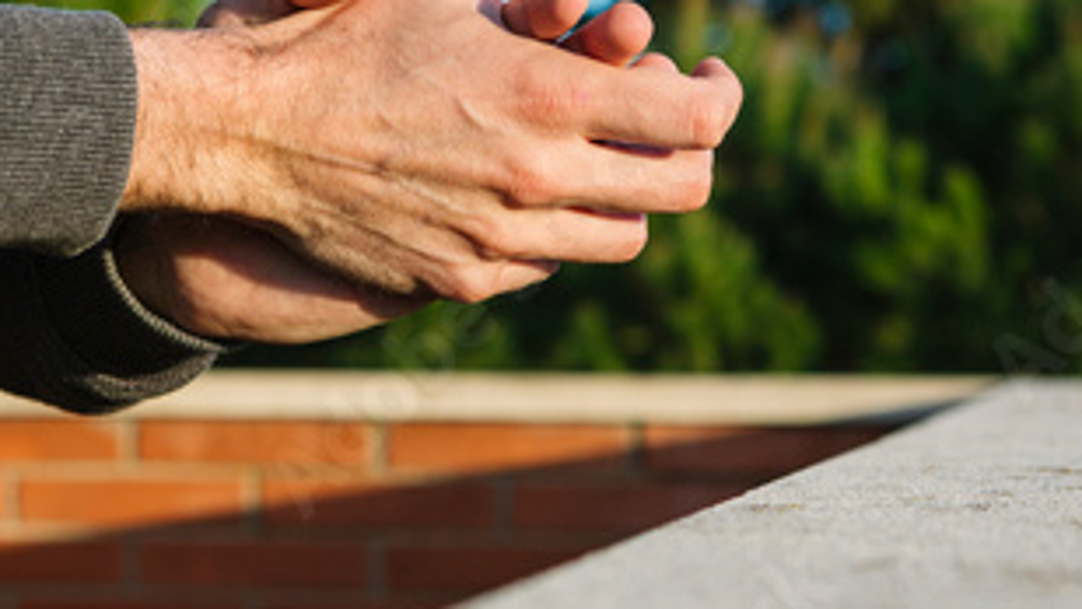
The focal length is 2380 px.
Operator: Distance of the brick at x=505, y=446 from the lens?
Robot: Measured from the camera, the brick at x=505, y=446 is 2.035 metres away.
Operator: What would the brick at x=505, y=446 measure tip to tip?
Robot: Judging from the image, the brick at x=505, y=446 is about 0.200 metres long.
